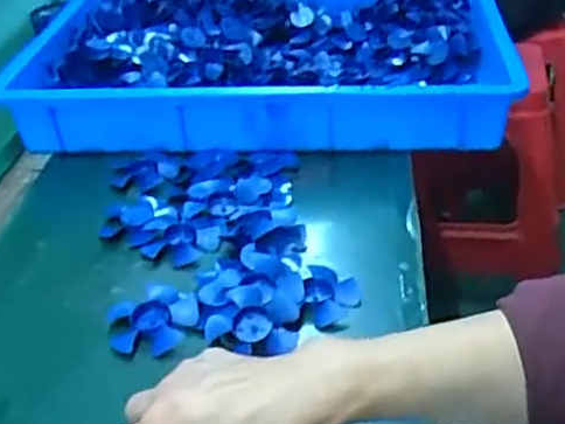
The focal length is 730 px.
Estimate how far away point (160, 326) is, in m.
0.58
